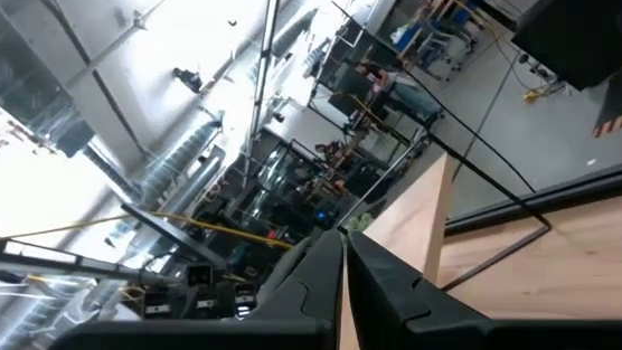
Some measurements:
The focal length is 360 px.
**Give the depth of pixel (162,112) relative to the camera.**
Roughly 409.6cm from the viewpoint.

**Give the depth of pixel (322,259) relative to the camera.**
Roughly 8.4cm from the viewpoint.

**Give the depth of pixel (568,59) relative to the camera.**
Roughly 209.2cm from the viewpoint.

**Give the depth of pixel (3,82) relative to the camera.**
Roughly 194.4cm from the viewpoint.

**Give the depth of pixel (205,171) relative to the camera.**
Roughly 480.7cm from the viewpoint.

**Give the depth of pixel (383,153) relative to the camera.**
Roughly 481.3cm from the viewpoint.

